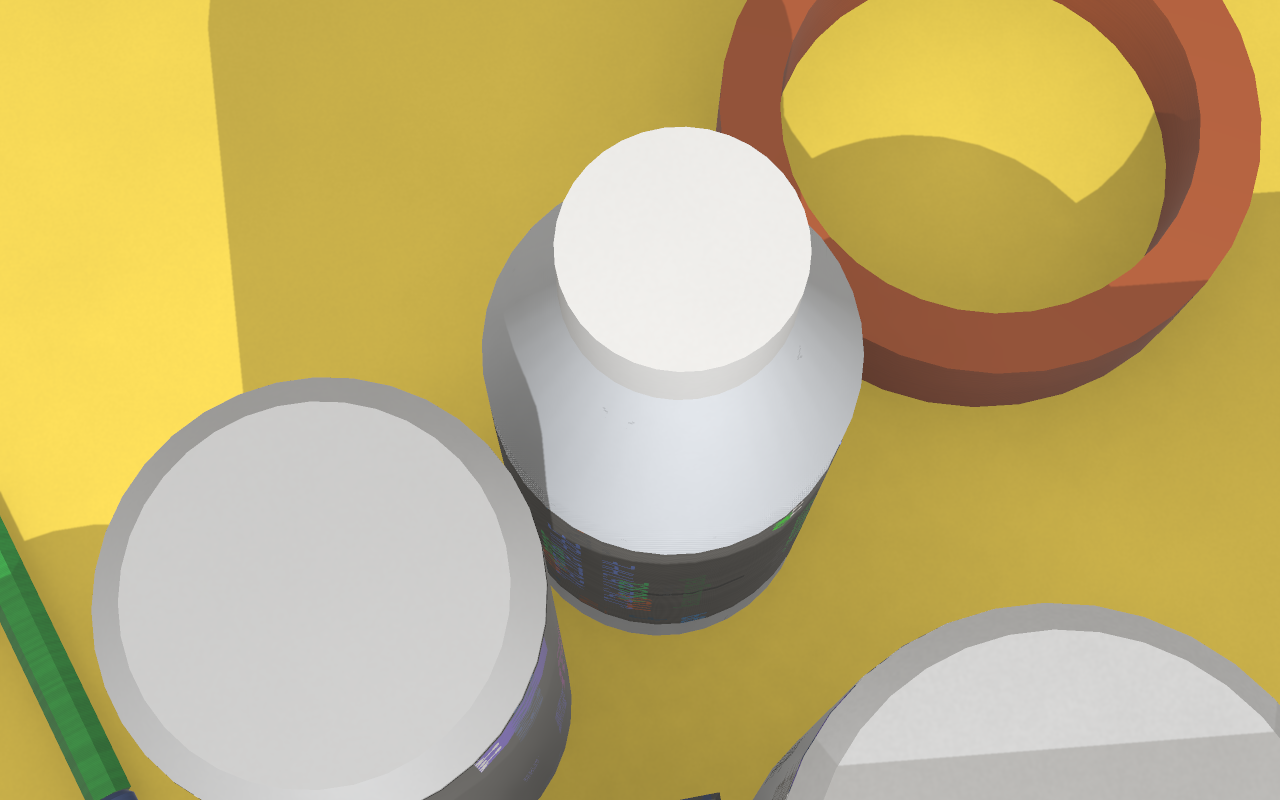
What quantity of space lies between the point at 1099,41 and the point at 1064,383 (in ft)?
0.240

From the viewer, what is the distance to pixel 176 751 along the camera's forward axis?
0.229 metres

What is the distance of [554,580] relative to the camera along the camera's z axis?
13.98 inches

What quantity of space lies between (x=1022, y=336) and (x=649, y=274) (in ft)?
0.452

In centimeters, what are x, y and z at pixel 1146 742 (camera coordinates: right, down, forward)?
(6.3, 4.3, 25.3)

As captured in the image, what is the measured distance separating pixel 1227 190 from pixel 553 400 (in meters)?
0.159

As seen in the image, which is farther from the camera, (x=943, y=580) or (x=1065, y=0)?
(x=1065, y=0)

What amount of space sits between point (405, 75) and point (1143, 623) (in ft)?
0.640

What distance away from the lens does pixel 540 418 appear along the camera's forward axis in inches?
10.41

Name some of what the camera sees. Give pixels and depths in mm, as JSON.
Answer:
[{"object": "bottle", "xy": [671, 378], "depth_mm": 235}, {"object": "can", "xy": [332, 605], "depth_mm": 232}]

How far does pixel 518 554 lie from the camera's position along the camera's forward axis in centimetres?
23.5

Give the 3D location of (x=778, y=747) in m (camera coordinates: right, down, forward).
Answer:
(0.025, 0.062, 0.361)

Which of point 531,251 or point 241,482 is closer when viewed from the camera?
point 241,482

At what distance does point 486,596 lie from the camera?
23.3 cm

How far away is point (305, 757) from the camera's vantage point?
0.228 m

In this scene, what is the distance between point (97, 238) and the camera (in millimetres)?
384

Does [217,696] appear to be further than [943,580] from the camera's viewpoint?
No

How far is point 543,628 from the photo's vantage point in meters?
0.236
